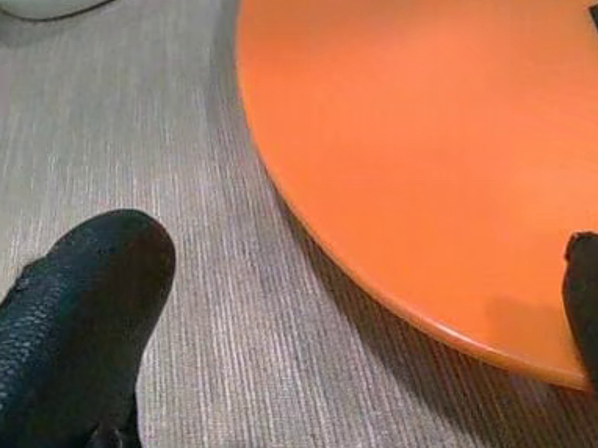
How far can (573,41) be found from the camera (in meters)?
0.155

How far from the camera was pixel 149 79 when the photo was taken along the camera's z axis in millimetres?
219

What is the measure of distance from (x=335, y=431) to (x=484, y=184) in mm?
61

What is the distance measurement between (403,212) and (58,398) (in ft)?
0.279

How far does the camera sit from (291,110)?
16.0 cm

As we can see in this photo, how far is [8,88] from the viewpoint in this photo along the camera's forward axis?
241mm

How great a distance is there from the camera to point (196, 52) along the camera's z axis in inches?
8.60

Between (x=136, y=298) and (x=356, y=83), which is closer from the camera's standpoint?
(x=136, y=298)

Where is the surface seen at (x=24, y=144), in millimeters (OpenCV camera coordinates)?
(-94, -27, 219)

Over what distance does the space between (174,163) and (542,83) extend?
0.105 metres

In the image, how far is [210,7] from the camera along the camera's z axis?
0.231 meters

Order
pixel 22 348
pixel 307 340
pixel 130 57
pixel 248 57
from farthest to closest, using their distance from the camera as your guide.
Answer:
pixel 130 57, pixel 248 57, pixel 307 340, pixel 22 348

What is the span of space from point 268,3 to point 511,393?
0.418 feet

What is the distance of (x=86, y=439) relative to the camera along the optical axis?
0.242ft

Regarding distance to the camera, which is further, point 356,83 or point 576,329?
point 356,83

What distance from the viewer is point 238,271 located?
0.160m

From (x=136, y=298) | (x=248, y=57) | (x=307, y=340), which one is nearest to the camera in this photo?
(x=136, y=298)

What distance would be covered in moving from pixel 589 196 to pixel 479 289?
0.034m

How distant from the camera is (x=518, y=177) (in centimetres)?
13.7

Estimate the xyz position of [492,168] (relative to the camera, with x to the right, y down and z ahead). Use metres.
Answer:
(0.043, -0.012, 0.141)

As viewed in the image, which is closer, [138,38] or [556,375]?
[556,375]

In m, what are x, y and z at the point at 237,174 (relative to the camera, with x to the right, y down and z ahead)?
(-0.017, -0.014, 0.179)

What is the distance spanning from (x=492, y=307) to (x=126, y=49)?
0.174 m
